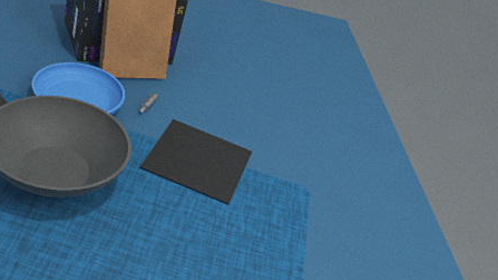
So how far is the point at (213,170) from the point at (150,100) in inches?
roughly 5.0 inches
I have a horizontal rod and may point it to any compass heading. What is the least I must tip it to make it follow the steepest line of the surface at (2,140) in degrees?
roughly 46 deg
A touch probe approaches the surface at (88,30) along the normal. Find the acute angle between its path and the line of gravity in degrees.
roughly 90 deg
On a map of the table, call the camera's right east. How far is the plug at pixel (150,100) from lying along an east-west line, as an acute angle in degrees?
roughly 72 deg
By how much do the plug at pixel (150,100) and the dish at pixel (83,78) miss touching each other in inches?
roughly 0.9 inches
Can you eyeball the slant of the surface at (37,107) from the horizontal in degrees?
roughly 61 deg
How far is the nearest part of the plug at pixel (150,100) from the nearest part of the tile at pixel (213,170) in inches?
roughly 1.2 inches
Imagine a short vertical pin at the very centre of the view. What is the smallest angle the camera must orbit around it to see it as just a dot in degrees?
roughly 55 deg
